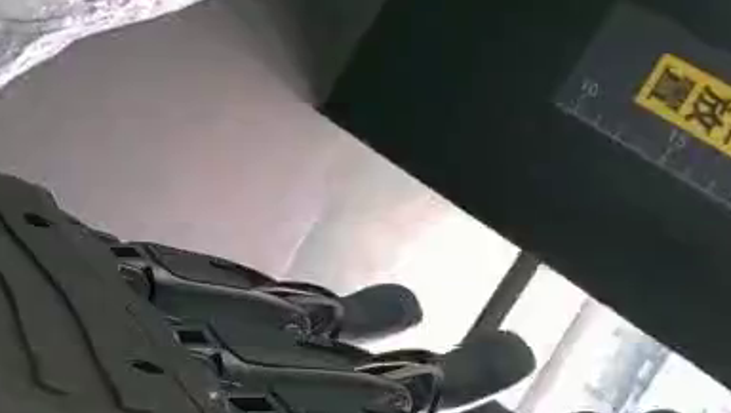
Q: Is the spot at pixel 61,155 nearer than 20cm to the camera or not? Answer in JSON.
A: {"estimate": false}
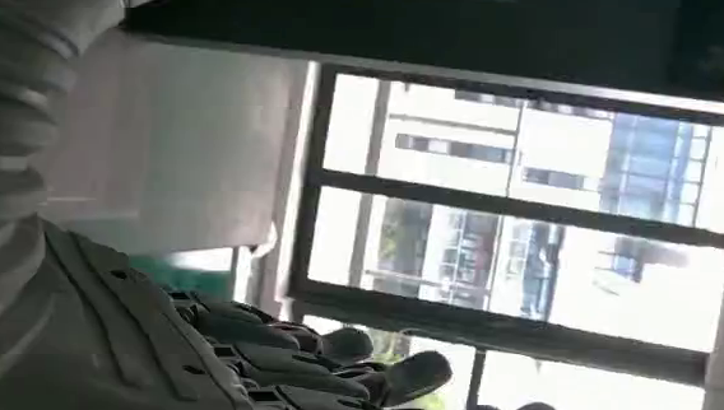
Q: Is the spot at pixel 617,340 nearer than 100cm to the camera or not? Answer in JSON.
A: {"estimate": false}
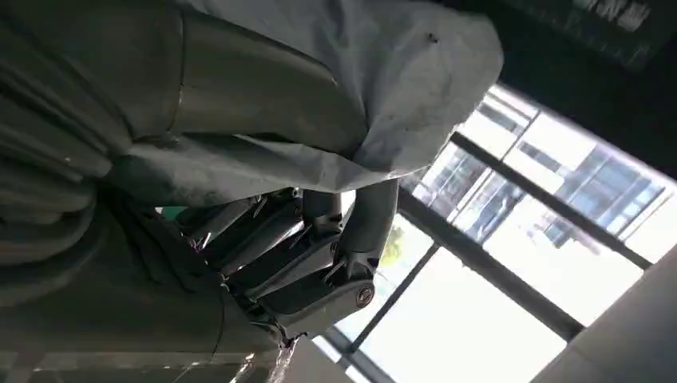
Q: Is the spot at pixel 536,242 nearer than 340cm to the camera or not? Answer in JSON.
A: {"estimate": true}
